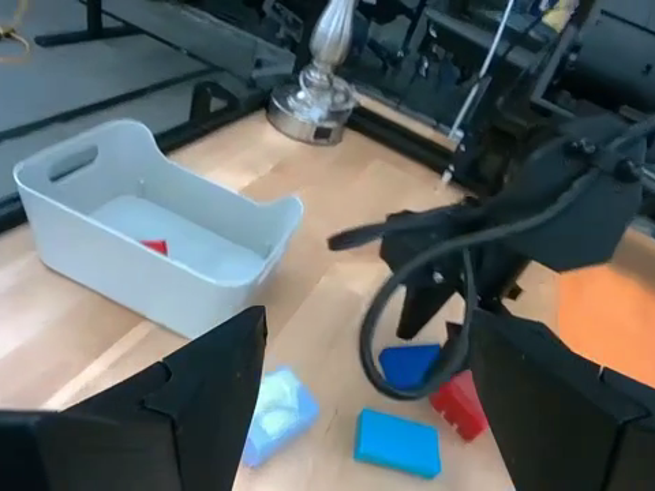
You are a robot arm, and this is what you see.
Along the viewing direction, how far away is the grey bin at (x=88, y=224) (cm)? 30.3
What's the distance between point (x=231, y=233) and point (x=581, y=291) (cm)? 43.5
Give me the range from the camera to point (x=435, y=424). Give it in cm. 36.5
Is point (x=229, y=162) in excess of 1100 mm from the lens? no
